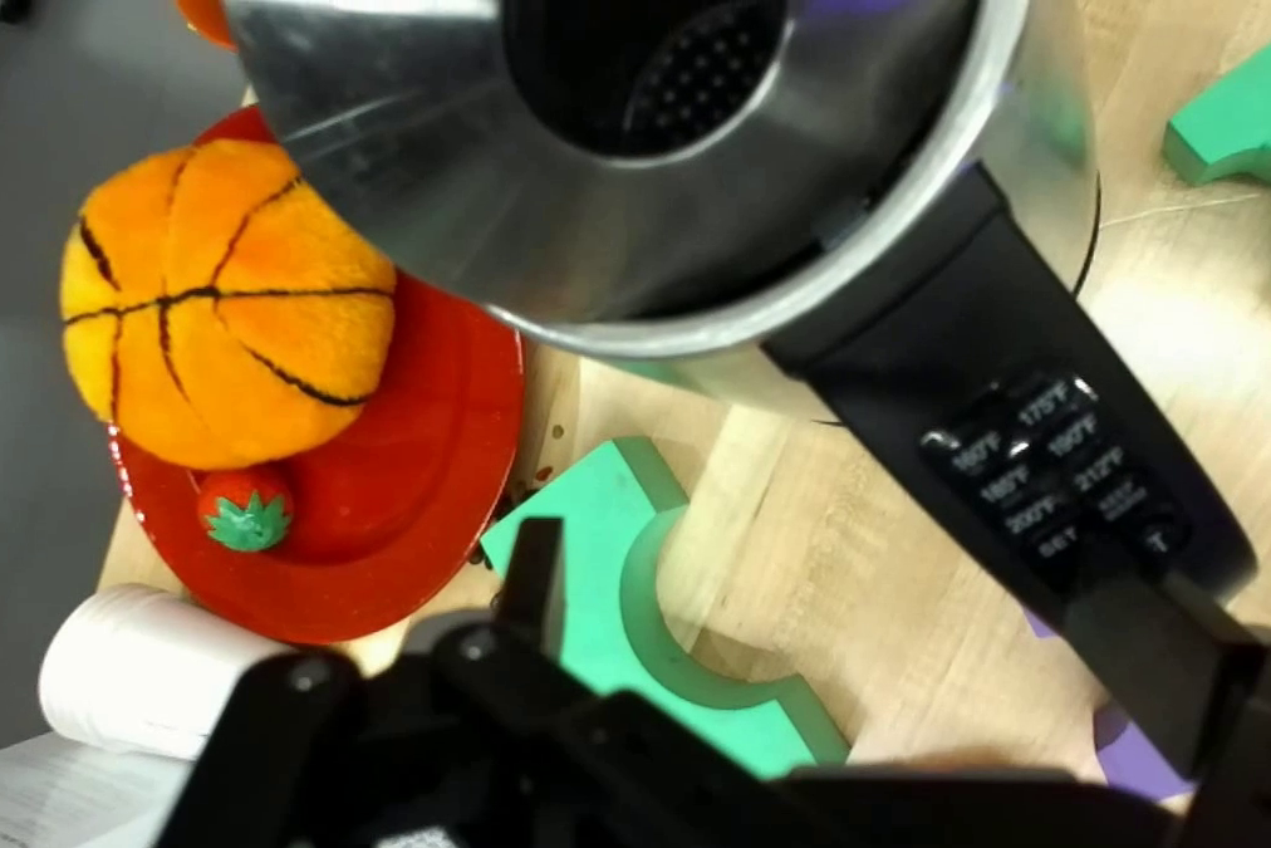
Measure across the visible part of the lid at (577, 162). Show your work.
Real size ≈ 8.9 cm
Edge pixels: (297, 162), (902, 162)
Size in pixels = 902 - 297 = 605 px
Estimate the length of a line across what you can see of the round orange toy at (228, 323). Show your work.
Real size ≈ 13.4 cm
Edge pixels: (98, 189), (335, 434)
Size in pixels = sqrt((335 - 98)^2 + (434 - 189)^2) = 341 px
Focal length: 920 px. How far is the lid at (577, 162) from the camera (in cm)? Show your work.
Depth = focal length * real size / size in pixels = 920 * 8.9 / 605 = 13.5 cm
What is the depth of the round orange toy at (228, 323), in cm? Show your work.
Depth = focal length * real size / size in pixels = 920 * 13.4 / 341 = 36.2 cm
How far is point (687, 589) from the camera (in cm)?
38.7
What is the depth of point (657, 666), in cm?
36.3
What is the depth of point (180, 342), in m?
0.358
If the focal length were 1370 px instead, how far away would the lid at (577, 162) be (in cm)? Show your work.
Depth = focal length * real size / size in pixels = 1370 * 8.9 / 605 = 20.2 cm
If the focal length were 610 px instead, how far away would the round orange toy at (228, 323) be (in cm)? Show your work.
Depth = focal length * real size / size in pixels = 610 * 13.4 / 341 = 24.0 cm
